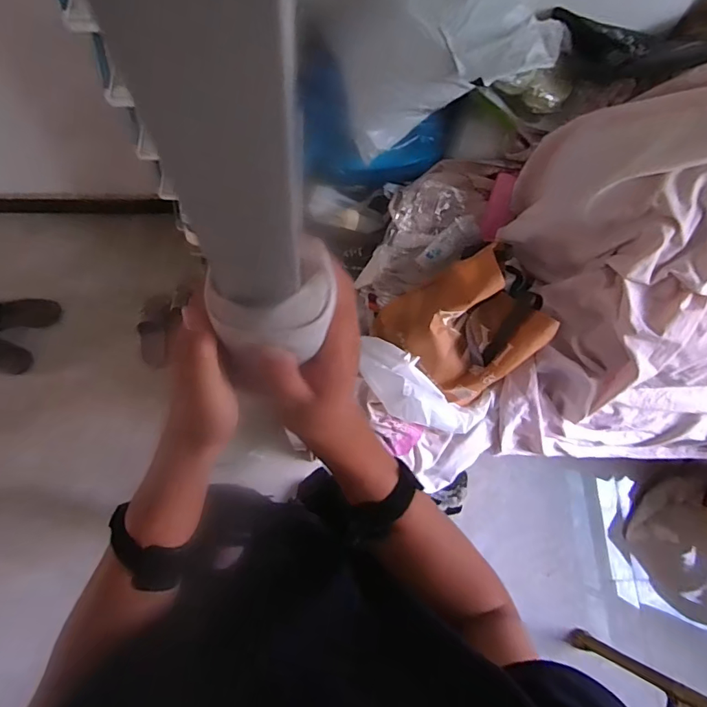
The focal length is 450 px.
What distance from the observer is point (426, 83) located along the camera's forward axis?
83.7cm

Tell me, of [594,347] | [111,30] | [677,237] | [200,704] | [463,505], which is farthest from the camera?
[463,505]

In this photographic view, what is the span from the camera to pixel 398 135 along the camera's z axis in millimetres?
973

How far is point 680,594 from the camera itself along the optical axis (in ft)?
6.221

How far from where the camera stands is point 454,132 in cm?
103.5

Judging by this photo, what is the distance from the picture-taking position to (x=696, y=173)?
2.463ft

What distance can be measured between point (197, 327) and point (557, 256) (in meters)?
0.823

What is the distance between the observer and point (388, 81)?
0.864 m

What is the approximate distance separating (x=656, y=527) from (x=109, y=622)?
1640 millimetres

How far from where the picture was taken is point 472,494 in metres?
1.484

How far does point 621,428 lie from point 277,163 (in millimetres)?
1206

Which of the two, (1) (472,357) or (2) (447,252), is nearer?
(1) (472,357)

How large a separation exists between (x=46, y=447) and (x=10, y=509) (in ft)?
0.688

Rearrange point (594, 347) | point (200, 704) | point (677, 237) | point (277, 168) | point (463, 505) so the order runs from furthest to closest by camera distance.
point (463, 505), point (594, 347), point (677, 237), point (200, 704), point (277, 168)

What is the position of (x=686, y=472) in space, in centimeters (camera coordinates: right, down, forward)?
(113.6, 40.2, 160.4)

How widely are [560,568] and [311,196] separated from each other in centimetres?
134.5

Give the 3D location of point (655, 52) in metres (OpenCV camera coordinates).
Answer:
(0.608, -0.611, 0.916)

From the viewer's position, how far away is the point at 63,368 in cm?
154.0

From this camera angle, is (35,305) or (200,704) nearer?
(200,704)

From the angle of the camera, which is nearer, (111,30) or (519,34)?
(111,30)

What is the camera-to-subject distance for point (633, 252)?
0.799 metres

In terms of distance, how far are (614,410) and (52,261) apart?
190.3cm

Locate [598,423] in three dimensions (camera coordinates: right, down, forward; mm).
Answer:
(575, 163, 1090)
